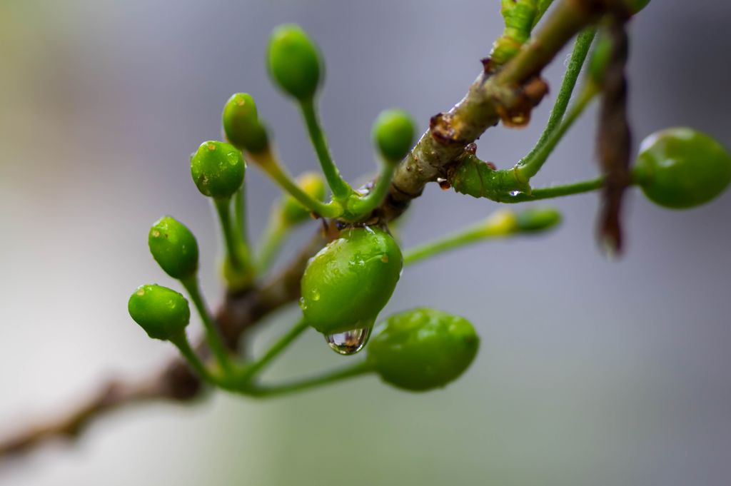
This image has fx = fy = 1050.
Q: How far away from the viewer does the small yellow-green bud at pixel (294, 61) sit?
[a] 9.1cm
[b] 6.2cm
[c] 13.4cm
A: [a] 9.1cm
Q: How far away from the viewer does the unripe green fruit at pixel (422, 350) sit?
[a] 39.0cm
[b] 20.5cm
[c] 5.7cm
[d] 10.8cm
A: [d] 10.8cm
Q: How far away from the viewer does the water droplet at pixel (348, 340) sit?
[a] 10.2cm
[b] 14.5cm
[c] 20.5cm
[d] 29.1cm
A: [a] 10.2cm
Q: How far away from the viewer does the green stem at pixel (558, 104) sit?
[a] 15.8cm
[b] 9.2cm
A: [b] 9.2cm
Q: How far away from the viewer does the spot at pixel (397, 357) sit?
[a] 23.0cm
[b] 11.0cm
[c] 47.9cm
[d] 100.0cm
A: [b] 11.0cm
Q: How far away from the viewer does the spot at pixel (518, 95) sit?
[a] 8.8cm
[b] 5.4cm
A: [a] 8.8cm
